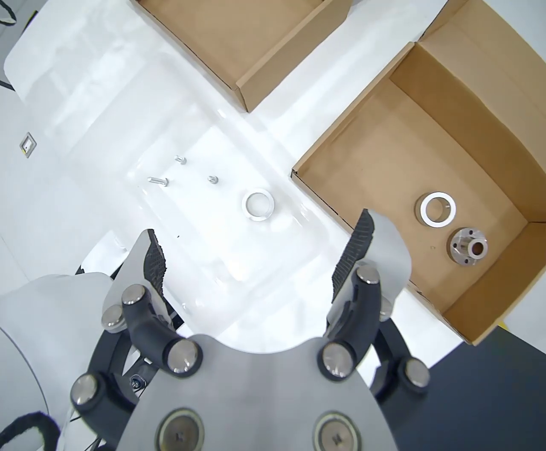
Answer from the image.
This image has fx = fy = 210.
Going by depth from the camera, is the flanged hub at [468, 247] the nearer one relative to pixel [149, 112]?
Yes

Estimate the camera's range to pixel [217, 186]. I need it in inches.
Looks like 12.9 inches.

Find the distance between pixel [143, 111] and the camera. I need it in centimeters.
Maybe 33.5 centimeters.

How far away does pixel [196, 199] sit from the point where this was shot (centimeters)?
33.3 centimeters.

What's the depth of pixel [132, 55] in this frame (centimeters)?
33.2 centimeters from the camera.

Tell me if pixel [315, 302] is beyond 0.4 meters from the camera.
No

